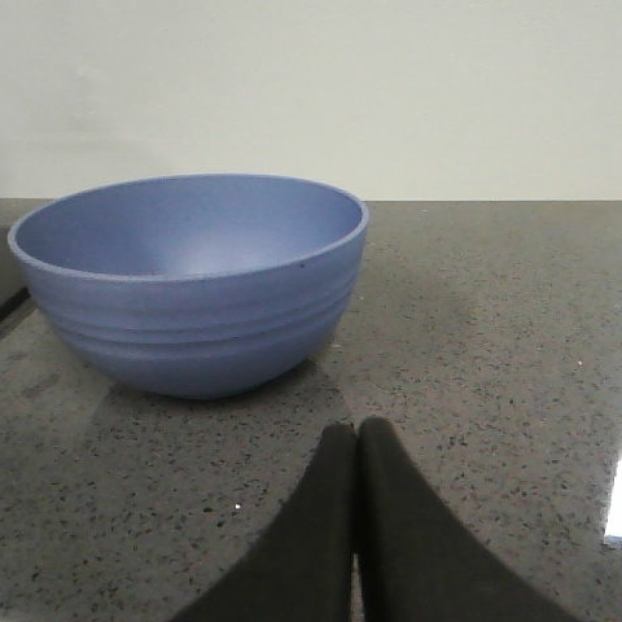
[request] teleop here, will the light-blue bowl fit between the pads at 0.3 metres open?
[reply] yep
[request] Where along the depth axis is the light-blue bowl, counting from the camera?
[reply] 0.212 metres
